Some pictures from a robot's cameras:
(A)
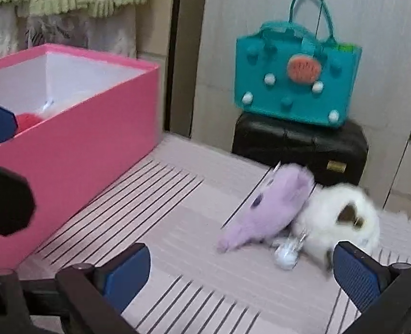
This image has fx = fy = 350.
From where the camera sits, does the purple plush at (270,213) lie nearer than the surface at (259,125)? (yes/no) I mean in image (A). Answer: yes
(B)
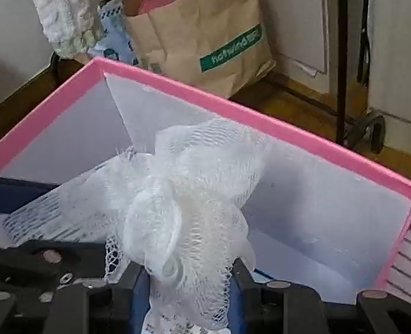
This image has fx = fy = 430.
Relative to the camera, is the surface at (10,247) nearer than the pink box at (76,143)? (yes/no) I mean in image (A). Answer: yes
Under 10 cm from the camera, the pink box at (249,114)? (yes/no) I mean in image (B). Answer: no
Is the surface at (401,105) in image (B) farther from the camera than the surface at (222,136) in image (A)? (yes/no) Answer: no
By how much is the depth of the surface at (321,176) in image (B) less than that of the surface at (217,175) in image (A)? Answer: 22.2 cm
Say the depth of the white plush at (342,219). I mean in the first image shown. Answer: ~27.4 cm
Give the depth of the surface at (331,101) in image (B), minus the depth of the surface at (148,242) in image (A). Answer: 92.5 cm
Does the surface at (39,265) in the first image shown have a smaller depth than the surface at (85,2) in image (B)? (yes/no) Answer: yes
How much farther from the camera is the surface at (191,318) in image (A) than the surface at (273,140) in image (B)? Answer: 4.2 cm
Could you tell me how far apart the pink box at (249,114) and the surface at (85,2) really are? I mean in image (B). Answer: ~72.6 cm
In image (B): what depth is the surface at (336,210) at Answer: ~21.5 cm
